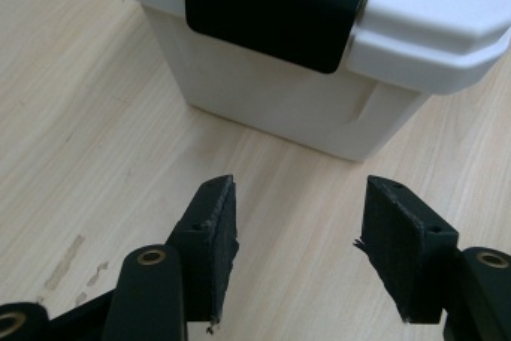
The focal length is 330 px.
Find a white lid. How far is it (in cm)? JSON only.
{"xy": [426, 44], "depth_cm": 11.8}
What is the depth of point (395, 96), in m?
0.15
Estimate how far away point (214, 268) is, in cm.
7.4
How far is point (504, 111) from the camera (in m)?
0.27
